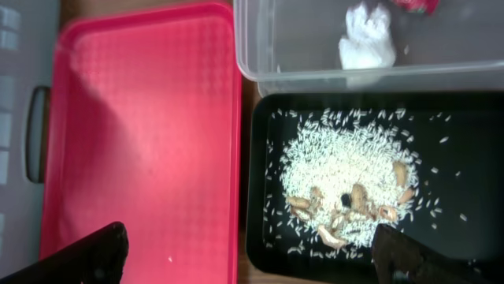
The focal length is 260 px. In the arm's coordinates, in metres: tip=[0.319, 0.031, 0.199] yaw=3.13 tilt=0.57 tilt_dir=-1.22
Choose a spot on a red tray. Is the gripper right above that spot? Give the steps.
Red tray: at (144, 150)
Where the gripper would land: (289, 188)
Offset right in the image ≈ -0.197 m
Offset up in the image ≈ 0.047 m
Image right, in the arm's axes = (cos(yaw), sin(yaw)) = (cos(3.13), sin(3.13)) = (-1.000, 0.012)
Image up, in the arm's axes = (-sin(yaw), cos(yaw)) = (-0.012, -1.000)
Move = offset right * image right + offset up * image up = -0.197 * (-1.000, 0.012) + 0.047 * (-0.012, -1.000) = (0.196, -0.049) m
New position = tip + move = (0.319, 0.031) + (0.196, -0.049) = (0.515, -0.018) m
Length of the move = sqrt(0.196^2 + (-0.049)^2) = 0.202 m
Lined up (within 0.02 m)? 0.202 >= 0.02, so no
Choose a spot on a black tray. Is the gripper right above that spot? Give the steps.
Black tray: at (466, 241)
Where the gripper would land: (289, 188)
Offset right in the image ≈ 0.174 m
Offset up in the image ≈ -0.046 m
Image right, in the arm's axes = (cos(yaw), sin(yaw)) = (cos(3.13), sin(3.13)) = (-1.000, 0.012)
Image up, in the arm's axes = (-sin(yaw), cos(yaw)) = (-0.012, -1.000)
Move = offset right * image right + offset up * image up = 0.174 * (-1.000, 0.012) + (-0.046) * (-0.012, -1.000) = (-0.173, 0.048) m
New position = tip + move = (0.319, 0.031) + (-0.173, 0.048) = (0.146, 0.079) m
Length of the move = sqrt((-0.173)^2 + 0.048^2) = 0.180 m
Lined up (within 0.02 m)? 0.180 >= 0.02, so no
